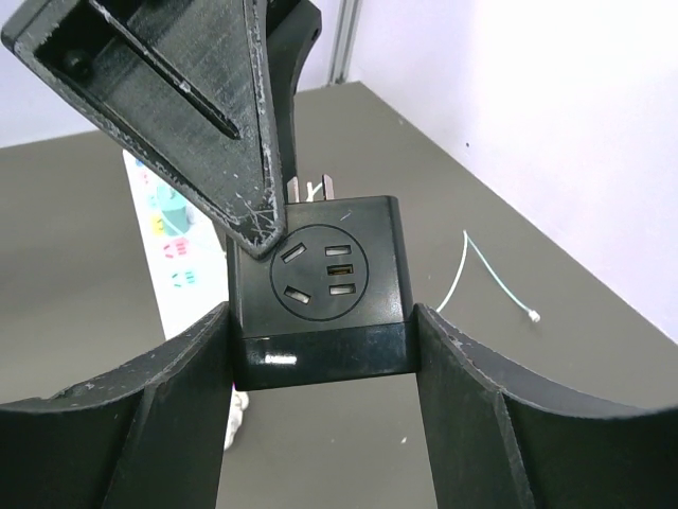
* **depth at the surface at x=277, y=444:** 37.4 cm.
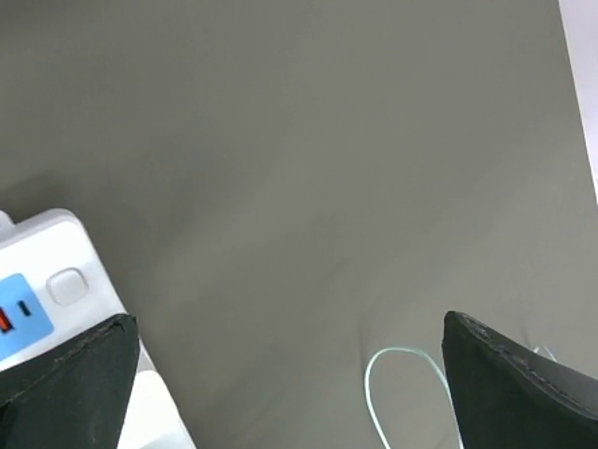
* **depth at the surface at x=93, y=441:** 11.3 cm.
